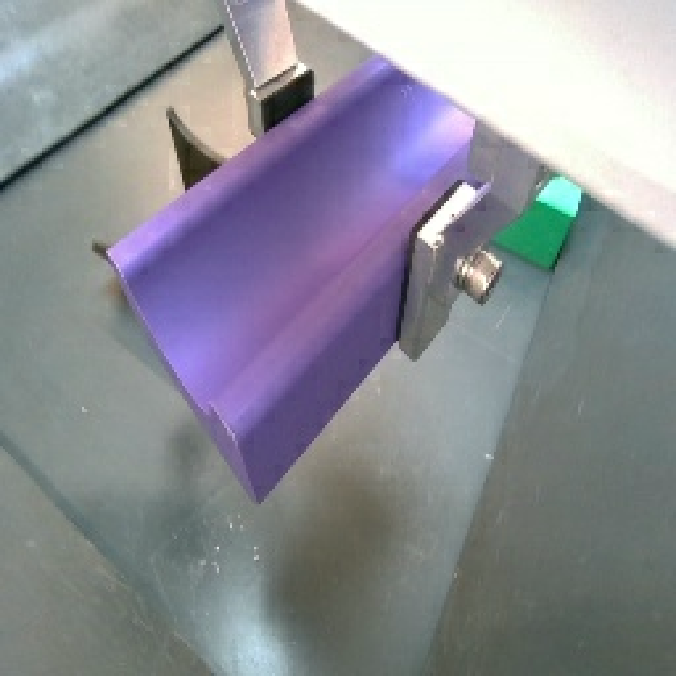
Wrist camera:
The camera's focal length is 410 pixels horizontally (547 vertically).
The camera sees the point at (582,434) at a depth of 240 millimeters.
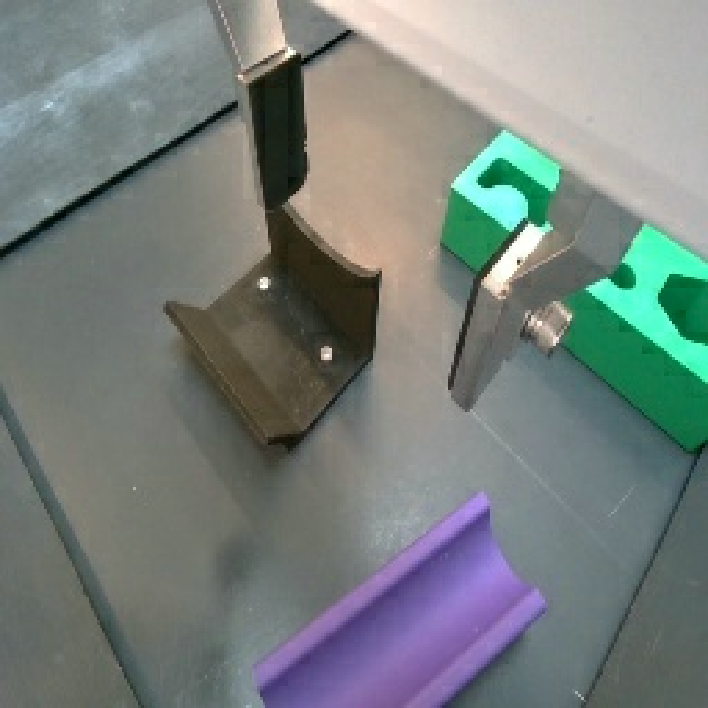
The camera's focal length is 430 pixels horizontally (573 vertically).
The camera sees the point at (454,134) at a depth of 471 millimeters.
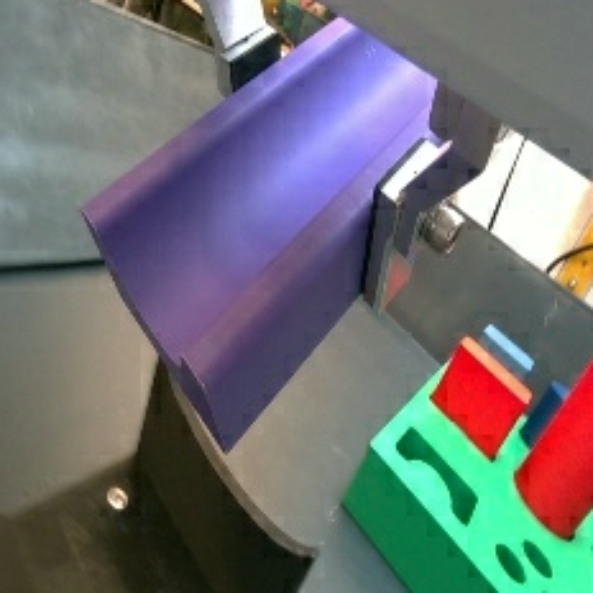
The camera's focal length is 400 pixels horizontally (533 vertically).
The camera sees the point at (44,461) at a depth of 232 millimeters.
